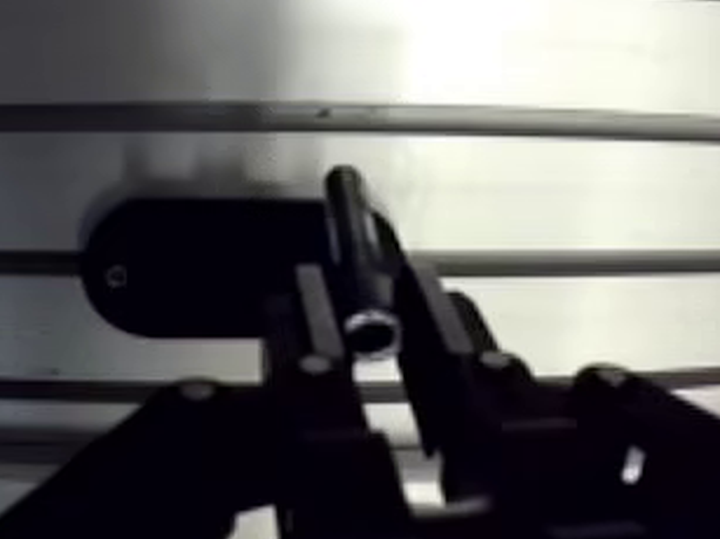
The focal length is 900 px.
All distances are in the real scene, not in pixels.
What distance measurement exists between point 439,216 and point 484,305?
0.125ft

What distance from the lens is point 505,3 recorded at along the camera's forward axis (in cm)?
27.0

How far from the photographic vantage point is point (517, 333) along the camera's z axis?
32.0 centimetres

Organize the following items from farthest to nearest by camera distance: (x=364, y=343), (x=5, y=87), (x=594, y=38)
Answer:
(x=594, y=38) > (x=5, y=87) > (x=364, y=343)

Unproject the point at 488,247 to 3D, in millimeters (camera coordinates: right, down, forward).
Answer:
(44, -7, 304)

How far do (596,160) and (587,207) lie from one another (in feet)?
0.055

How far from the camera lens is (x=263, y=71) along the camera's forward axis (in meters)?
0.268

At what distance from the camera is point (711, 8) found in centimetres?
27.9

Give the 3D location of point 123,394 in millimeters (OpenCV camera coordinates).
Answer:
(-83, 45, 311)

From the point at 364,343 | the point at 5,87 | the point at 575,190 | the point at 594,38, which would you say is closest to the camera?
the point at 364,343

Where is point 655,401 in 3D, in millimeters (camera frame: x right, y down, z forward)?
(47, 21, 135)

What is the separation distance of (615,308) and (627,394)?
193 millimetres

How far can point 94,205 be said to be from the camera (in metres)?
0.278

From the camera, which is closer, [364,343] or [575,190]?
[364,343]

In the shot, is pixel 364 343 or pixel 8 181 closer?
pixel 364 343

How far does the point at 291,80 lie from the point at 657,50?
12.3 cm

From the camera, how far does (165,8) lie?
10.05 inches

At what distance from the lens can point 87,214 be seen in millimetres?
279

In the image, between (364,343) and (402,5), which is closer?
(364,343)

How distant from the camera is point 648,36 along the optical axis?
11.06 inches

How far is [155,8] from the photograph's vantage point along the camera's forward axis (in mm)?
255

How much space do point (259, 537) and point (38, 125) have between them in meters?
0.175

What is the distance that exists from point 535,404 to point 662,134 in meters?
0.196
